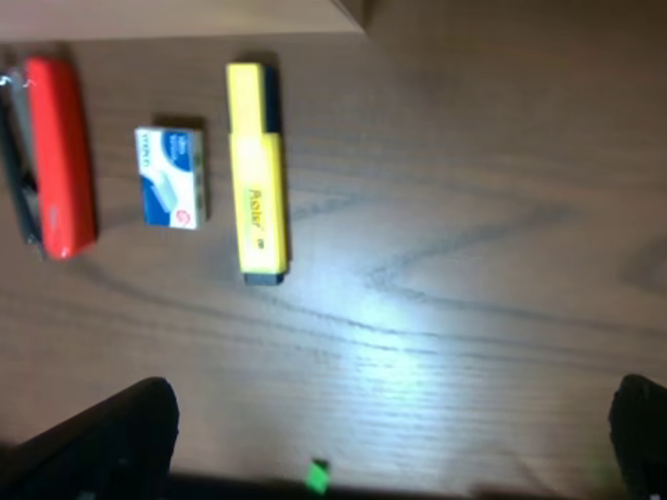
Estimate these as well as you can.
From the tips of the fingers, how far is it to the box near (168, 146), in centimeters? approx. 19.5 centimeters
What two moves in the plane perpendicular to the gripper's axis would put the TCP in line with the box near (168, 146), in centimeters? 11.4 centimeters to the left and 2.3 centimeters up
